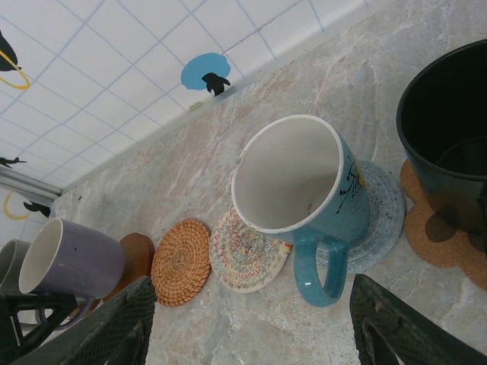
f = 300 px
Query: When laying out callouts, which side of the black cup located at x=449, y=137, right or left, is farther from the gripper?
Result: right
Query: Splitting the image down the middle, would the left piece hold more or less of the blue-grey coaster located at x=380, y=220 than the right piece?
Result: less
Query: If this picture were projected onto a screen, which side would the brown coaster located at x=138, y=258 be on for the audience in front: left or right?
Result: left
